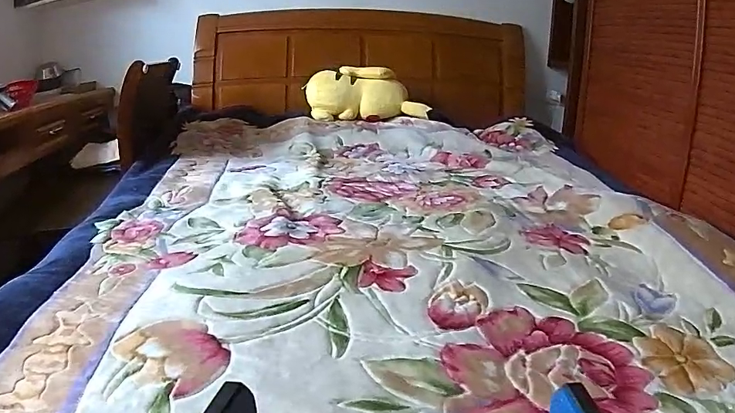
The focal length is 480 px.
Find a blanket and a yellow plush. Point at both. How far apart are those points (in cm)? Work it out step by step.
Blanket: at (403, 289), depth ~ 67.4 cm
Yellow plush: at (347, 93), depth ~ 160.0 cm
Difference across the image ~ 67.6 cm
Depth difference = 160.0 - 67.4 = 92.6 cm
Distance = sqrt(difference across the image**2 + depth difference**2) = sqrt(67.6**2 + 92.6**2) = 114.6 cm
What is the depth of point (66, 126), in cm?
137.9
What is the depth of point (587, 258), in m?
0.789
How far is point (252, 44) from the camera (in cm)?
171.5
